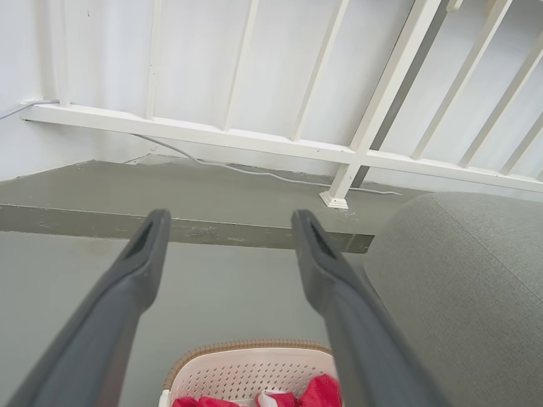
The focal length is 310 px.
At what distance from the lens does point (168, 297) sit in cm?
61.9

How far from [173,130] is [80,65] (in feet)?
0.883

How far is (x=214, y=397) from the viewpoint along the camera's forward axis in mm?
468

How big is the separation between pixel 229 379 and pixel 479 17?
1.134 meters

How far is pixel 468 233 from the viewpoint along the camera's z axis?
552mm

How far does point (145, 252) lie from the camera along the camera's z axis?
8.8 centimetres

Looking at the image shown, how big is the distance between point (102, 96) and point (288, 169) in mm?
652

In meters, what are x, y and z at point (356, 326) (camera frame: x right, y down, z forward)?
(0.018, 0.026, 0.070)

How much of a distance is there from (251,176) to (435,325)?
25.25 inches

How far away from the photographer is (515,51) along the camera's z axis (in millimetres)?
950

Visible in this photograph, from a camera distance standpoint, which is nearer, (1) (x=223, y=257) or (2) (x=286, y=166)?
(1) (x=223, y=257)

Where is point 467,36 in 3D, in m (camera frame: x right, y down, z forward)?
(0.568, -0.489, 0.976)

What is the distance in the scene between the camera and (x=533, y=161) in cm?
117.9

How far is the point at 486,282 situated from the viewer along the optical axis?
19.48 inches

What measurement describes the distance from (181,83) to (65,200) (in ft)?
1.377

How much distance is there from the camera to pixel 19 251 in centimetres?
58.5

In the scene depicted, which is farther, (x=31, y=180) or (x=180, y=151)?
(x=180, y=151)

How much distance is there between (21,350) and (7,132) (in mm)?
465

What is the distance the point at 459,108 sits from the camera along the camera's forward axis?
1.008m

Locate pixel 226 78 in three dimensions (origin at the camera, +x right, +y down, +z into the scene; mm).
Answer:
(-121, -339, 822)

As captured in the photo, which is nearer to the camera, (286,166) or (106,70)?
(106,70)
